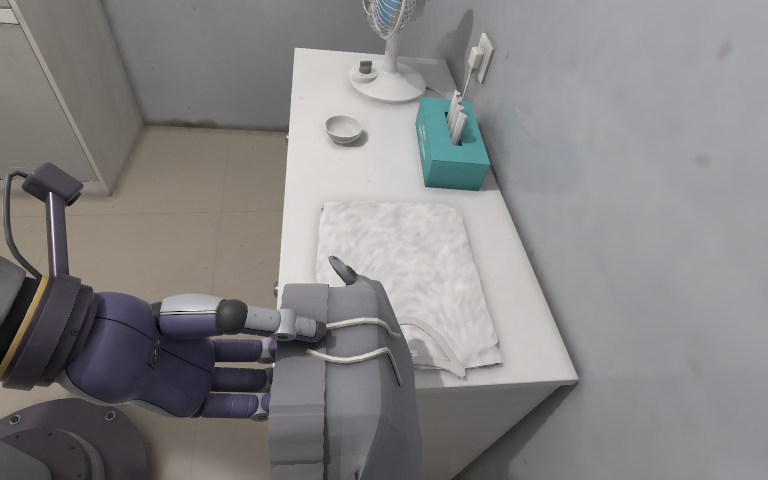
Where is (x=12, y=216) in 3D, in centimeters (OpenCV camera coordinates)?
(-149.3, -9.4, 166.3)

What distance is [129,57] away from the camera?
1.878 meters

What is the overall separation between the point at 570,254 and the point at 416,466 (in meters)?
0.419

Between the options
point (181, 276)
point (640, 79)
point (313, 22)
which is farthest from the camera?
point (313, 22)

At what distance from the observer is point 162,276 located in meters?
1.575

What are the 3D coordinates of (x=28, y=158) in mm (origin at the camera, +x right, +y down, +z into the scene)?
(-1385, -318, 1612)

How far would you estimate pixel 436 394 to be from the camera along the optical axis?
63.8 cm

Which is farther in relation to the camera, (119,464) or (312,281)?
(119,464)

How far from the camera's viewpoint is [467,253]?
733 millimetres

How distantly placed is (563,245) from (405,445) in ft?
1.468

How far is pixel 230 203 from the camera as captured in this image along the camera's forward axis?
1.867m

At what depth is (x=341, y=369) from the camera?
0.316 meters

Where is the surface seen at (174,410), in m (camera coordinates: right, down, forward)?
(-0.144, 0.117, 0.285)

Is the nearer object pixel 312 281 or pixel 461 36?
pixel 312 281

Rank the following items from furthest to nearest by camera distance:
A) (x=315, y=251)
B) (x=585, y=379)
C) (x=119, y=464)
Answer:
(x=119, y=464) > (x=315, y=251) > (x=585, y=379)

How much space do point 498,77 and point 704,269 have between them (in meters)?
0.619

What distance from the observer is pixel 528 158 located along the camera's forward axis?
77.7cm

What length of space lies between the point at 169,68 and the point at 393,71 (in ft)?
4.558

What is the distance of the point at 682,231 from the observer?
0.453 meters

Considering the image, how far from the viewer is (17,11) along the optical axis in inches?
48.51

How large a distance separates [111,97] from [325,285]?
193.3 centimetres

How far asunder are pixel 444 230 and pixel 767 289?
460 millimetres

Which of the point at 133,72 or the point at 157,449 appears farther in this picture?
the point at 133,72
